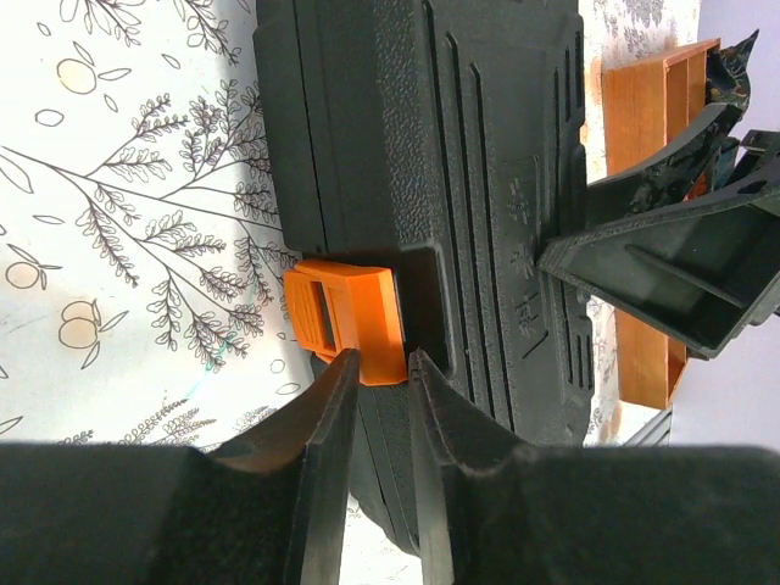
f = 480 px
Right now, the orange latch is 0.8 in from the gripper tips.
